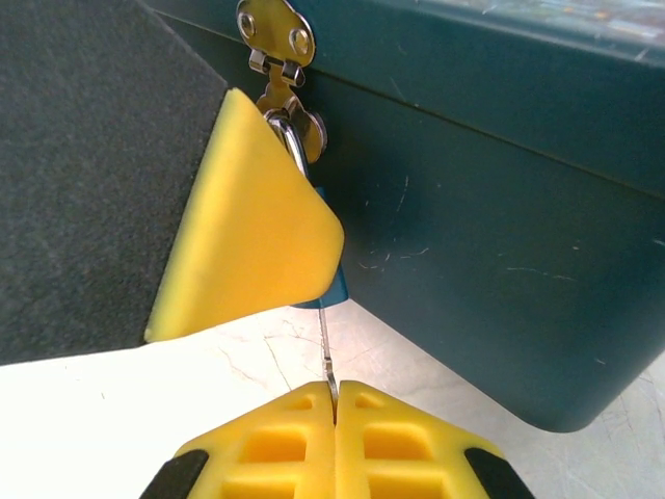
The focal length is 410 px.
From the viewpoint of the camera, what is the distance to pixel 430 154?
7.3cm

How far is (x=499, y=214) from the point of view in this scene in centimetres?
6.9

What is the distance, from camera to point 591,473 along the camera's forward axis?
0.121 m

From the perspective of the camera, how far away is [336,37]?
0.238ft

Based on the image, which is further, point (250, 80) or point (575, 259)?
point (250, 80)

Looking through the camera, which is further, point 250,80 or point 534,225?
point 250,80

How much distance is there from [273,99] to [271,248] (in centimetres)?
4.5

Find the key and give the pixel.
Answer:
(324, 348)

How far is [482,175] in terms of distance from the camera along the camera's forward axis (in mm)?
67

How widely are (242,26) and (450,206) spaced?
5.7 centimetres

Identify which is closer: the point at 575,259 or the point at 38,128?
the point at 38,128

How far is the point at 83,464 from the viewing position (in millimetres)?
162

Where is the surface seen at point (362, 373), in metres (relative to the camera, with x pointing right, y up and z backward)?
(0.013, -0.046, -0.153)

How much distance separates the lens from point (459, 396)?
14.1cm

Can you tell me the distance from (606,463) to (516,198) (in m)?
0.106

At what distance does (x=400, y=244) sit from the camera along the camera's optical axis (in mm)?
92

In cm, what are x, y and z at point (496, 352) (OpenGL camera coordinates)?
(3.7, -2.2, -8.8)
